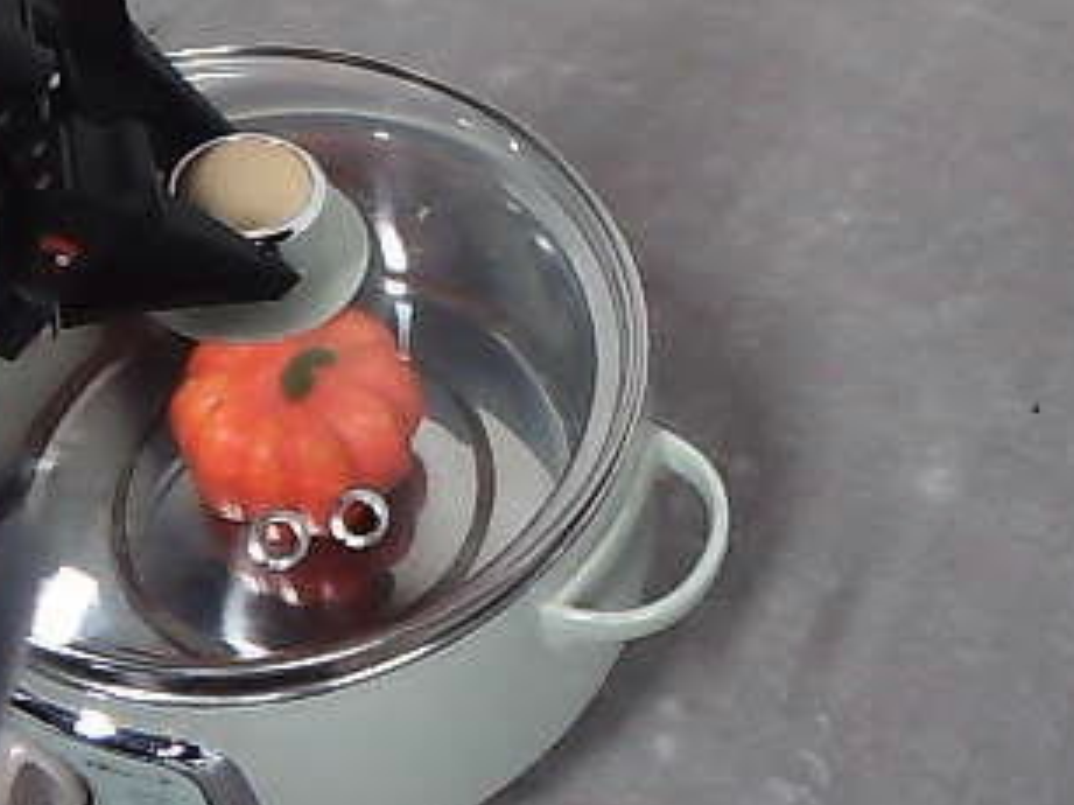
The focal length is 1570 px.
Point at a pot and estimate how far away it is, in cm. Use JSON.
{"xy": [232, 708], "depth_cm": 41.5}
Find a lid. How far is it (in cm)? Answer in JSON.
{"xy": [498, 278], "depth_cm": 57.2}
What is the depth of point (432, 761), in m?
0.47
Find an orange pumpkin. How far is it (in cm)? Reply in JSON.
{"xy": [288, 425], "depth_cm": 51.0}
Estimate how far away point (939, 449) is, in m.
0.63
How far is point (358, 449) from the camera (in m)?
0.52
